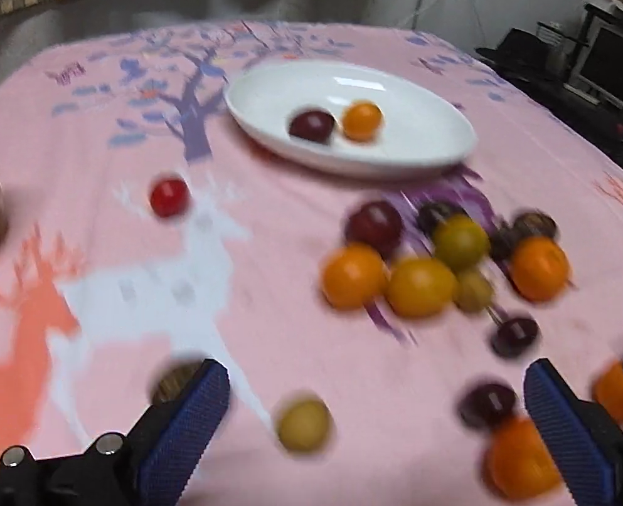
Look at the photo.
[INFO] shallower of pixel (594, 135) and pixel (110, 174): Pixel (110, 174).
[INFO] estimated depth of pixel (532, 231): 26.6 centimetres.
[INFO] estimated 3D distance, pixel (571, 4) to pixel (502, 338): 184.9 centimetres.
[INFO] nearer to lens (pixel (228, 147) / pixel (502, 338)): Pixel (502, 338).
[INFO] closer: pixel (470, 182) or pixel (571, 4): Pixel (470, 182).
[INFO] 3D dist pixel (594, 135) to pixel (532, 231): 100.1 centimetres.
